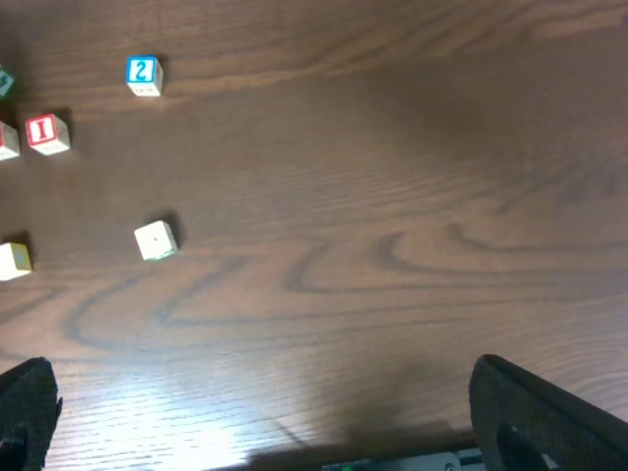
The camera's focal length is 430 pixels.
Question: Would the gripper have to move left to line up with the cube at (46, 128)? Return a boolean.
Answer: True

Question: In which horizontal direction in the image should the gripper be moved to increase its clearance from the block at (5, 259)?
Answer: right

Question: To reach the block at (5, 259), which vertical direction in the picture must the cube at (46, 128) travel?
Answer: down

